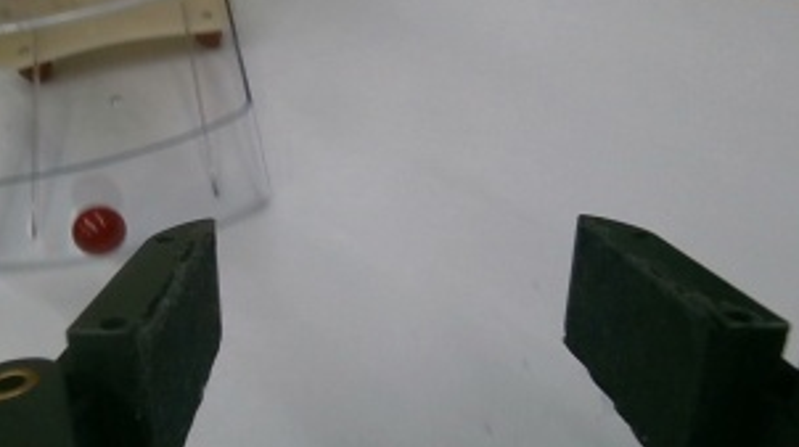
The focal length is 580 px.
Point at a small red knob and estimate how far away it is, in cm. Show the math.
Pixel: (99, 226)
Endpoints: (99, 207), (99, 255)
Size in the image = 255 − 207 = 48 px
Actual size ≈ 1.6 cm
Distance from the camera = focal length × actual size ÷ size in the image = 580 × 1.6 ÷ 48 = 19.3 cm
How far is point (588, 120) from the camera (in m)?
0.263
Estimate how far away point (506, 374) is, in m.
0.187
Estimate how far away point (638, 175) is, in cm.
23.9
